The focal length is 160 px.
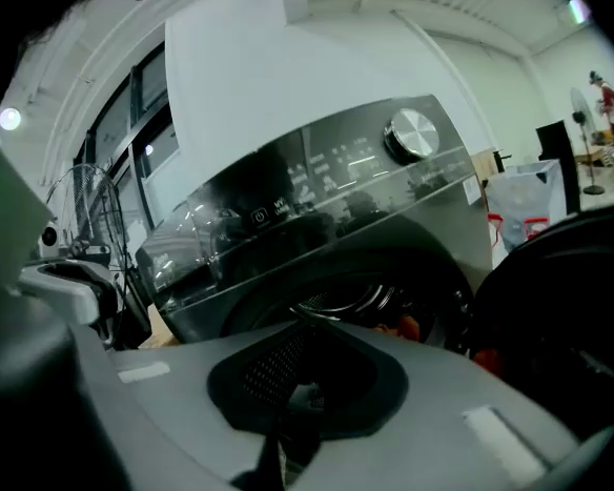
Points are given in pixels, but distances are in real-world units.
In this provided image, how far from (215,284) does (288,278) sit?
0.331 feet

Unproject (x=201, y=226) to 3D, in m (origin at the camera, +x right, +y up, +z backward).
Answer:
(-0.131, 0.023, -0.177)

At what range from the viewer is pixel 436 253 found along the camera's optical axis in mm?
168

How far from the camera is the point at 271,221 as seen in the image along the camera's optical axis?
0.552ft

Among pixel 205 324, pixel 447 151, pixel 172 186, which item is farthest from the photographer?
pixel 172 186

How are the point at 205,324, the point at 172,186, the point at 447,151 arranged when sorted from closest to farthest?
the point at 447,151
the point at 205,324
the point at 172,186

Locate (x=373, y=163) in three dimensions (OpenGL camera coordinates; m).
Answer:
(0.072, 0.089, -0.152)

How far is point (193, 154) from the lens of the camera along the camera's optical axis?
2.821 ft

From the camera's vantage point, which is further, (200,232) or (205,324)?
(205,324)

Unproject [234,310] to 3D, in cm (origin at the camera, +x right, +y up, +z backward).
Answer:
(-9.8, -8.9, -19.9)

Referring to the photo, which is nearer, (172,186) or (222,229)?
(222,229)

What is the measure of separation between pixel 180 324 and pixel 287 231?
0.254 meters

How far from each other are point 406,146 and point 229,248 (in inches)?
8.93

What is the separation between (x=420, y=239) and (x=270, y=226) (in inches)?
6.89

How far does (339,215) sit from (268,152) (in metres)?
0.104

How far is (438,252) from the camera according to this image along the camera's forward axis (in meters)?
0.168

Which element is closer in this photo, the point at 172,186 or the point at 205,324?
the point at 205,324

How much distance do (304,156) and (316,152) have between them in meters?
0.014

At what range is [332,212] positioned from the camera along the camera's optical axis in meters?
0.164

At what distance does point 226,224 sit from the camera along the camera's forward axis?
173 mm

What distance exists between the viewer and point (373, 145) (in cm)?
14.9

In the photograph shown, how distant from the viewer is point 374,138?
14.8 cm

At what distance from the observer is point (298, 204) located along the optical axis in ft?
0.537
